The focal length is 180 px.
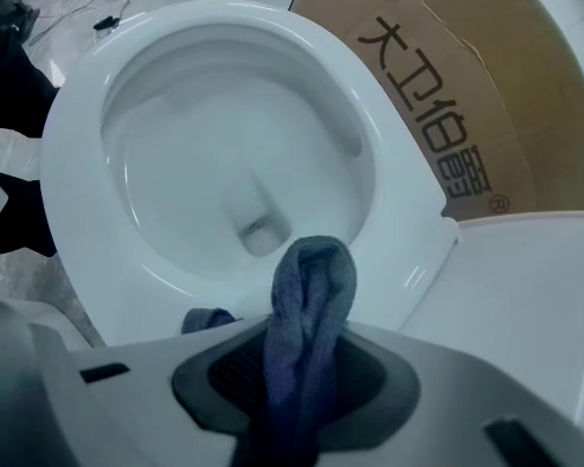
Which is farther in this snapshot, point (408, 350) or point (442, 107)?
point (442, 107)

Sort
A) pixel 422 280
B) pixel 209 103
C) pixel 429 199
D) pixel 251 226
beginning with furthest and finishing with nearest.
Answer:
pixel 251 226, pixel 209 103, pixel 429 199, pixel 422 280

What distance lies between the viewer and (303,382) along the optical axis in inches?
3.02

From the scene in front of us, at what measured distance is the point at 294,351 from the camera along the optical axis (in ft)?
0.261

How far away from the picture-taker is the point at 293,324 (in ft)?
0.273

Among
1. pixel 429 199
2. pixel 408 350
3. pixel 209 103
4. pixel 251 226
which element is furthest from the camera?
pixel 251 226

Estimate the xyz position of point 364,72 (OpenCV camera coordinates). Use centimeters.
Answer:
(8.9, -20.3, 16.6)

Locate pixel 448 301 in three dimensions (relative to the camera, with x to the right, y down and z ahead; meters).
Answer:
(0.136, 0.061, 0.118)

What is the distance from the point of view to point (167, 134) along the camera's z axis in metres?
0.199

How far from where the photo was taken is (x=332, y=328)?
0.084 meters

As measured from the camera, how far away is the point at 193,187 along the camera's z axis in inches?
9.91

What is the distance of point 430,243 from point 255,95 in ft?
1.019

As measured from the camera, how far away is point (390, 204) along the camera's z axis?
0.527 feet

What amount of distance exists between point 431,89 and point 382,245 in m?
0.270

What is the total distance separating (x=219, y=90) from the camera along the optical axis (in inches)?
8.31

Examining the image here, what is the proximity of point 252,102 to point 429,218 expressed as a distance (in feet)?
0.964

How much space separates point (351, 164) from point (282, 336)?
9.52 inches

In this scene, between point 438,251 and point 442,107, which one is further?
point 442,107

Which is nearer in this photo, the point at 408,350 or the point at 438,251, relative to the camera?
the point at 408,350

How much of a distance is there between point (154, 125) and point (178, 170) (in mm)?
71

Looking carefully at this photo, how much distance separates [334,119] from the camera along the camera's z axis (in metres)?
0.221

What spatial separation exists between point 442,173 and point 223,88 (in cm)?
38.4

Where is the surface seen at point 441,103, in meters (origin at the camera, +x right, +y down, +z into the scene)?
(0.227, -0.200, 0.181)
